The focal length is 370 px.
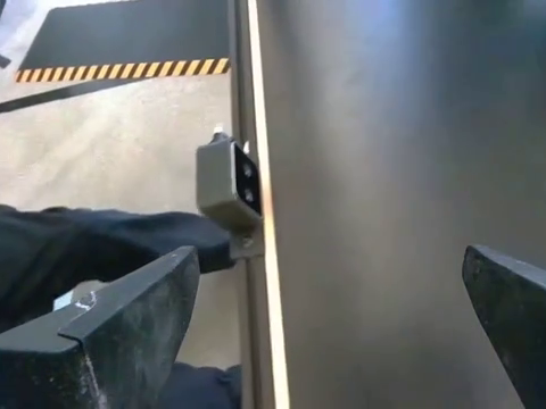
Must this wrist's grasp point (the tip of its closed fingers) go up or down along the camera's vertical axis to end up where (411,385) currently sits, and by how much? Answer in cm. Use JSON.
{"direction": "down", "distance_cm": 8.4}

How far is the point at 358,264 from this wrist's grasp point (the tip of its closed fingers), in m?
0.134

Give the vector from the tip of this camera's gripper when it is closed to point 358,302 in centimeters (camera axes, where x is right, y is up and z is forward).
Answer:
(3.4, -4.2, 11.9)

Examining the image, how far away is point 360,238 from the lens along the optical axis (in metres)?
0.241

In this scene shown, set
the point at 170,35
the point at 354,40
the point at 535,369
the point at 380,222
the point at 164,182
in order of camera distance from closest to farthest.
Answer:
the point at 535,369 < the point at 380,222 < the point at 354,40 < the point at 164,182 < the point at 170,35

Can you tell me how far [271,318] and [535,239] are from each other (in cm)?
17.0

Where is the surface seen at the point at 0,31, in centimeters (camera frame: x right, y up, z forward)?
(-142.4, 91.2, 206.5)

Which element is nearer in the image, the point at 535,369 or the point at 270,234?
the point at 535,369

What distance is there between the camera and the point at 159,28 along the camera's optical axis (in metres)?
1.694

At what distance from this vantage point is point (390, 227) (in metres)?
0.238

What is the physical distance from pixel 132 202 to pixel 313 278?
1.227 metres

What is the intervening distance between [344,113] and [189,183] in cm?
108.8

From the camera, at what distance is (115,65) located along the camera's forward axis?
1.679 m

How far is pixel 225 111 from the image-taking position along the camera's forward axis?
1.398 m

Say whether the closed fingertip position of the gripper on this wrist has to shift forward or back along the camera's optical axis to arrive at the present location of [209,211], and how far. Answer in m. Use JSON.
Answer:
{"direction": "forward", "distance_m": 0.120}

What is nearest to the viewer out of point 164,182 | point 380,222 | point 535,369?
point 535,369

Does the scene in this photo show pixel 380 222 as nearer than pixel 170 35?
Yes

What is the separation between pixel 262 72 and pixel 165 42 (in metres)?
1.515

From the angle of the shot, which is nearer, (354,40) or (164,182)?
(354,40)

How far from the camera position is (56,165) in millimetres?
1538

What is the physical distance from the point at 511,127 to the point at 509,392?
0.546 feet

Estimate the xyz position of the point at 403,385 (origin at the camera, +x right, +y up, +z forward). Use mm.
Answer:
(74, -103, 203)

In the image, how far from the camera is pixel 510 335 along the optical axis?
8.3 cm

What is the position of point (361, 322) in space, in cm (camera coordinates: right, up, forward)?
(5.4, -7.2, 22.2)

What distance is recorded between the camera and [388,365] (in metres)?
0.209

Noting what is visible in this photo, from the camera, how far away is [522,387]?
0.080 m

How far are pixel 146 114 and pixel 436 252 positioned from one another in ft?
4.824
